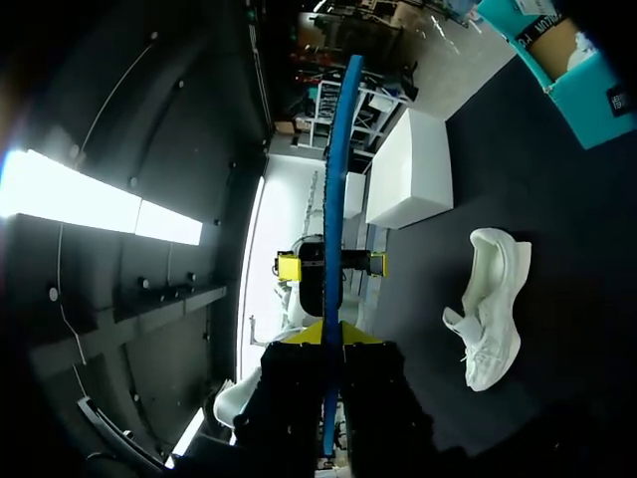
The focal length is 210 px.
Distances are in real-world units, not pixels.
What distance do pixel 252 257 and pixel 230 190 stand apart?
175.6cm

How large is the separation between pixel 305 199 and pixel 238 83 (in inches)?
120.00

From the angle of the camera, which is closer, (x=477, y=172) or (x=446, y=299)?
(x=477, y=172)

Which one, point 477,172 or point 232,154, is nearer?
point 477,172

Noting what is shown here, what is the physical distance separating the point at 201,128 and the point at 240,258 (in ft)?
9.987

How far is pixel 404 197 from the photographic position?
19.73 inches

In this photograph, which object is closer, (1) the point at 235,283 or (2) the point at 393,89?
(2) the point at 393,89

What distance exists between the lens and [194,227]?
80.61 inches

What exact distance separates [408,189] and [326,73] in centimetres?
315.2

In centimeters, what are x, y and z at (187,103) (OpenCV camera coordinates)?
(-220.3, -214.3, 201.7)

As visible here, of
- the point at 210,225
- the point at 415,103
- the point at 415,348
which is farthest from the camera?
the point at 210,225

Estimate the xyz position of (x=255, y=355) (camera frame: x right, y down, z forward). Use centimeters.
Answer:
(-198.3, 278.2, 451.1)

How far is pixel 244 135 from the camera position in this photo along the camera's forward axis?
4174 millimetres

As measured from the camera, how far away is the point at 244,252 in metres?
4.579

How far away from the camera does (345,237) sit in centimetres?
202.2

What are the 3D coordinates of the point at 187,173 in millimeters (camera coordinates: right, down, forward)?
(-2474, -1208, 2766)

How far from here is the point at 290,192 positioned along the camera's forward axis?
4.845 m

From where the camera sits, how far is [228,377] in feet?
14.214

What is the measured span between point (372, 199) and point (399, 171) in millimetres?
245

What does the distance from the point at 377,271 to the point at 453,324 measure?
0.492ft

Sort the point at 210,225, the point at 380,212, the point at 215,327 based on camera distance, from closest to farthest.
the point at 380,212 < the point at 210,225 < the point at 215,327

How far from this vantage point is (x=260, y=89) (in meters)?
3.183

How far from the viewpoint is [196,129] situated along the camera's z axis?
8.398 ft
